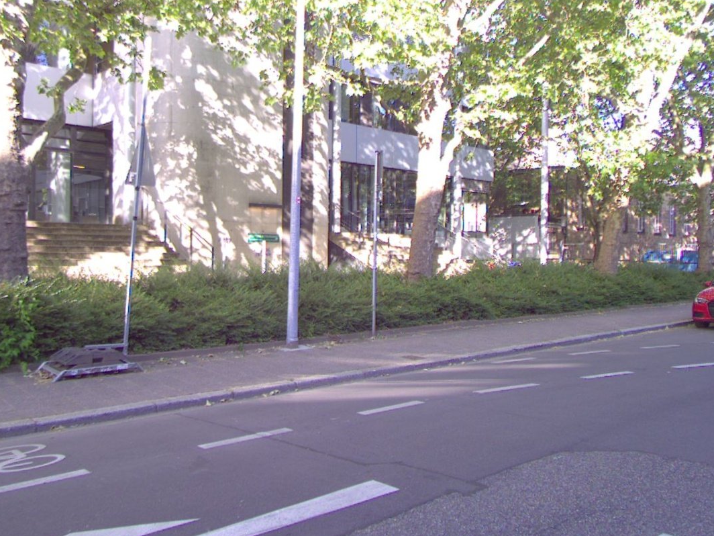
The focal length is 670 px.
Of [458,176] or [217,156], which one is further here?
[458,176]

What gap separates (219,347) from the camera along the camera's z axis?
970 centimetres

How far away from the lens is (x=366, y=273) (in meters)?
14.4

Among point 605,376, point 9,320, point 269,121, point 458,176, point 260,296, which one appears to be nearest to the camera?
point 9,320

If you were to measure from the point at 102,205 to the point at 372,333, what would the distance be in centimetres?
1542

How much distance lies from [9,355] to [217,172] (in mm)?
12248

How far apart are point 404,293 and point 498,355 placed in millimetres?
2833

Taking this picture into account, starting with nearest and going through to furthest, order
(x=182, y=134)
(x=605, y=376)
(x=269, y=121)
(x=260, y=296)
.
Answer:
(x=605, y=376)
(x=260, y=296)
(x=182, y=134)
(x=269, y=121)

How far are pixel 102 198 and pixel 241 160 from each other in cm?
720

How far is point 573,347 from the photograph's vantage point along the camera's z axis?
485 inches

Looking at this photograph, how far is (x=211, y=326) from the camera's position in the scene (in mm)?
9724

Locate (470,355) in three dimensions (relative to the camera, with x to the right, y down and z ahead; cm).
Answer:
(177, 132, 1083)

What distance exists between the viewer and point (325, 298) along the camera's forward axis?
39.8 feet

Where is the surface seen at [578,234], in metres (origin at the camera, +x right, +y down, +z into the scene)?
(16.18, -2.46, 51.47)

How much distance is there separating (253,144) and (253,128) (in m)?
0.48

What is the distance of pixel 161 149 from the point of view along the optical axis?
18.5m

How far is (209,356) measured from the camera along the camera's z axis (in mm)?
9290

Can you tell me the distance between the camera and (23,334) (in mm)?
7608

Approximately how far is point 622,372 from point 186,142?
1332cm

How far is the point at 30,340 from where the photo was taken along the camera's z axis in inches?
294

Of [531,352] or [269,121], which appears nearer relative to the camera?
[531,352]

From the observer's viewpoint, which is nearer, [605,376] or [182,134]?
[605,376]

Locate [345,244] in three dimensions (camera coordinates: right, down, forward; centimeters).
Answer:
(-41, -78, 2326)
